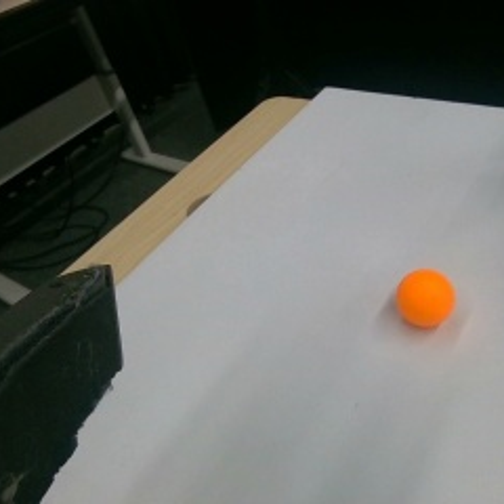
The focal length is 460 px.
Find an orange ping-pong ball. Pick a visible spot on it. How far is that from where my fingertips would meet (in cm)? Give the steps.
Where the fingertips would meet: at (339, 282), depth ≈ 11.4 cm
Orange ping-pong ball: at (425, 290), depth ≈ 30.7 cm
Ahead = object depth − fingertip depth = 30.7 − 11.4 = 19.3 cm
Right of the fingertips ≈ 7.4 cm
Down from the fingertips ≈ 1.8 cm
Total distance = √(ahead² + right² + down²) = √(19.3² + 7.4² + 1.8²) = 20.7 cm
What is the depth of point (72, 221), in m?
1.696
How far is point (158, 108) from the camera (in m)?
2.305
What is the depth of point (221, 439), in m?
0.296
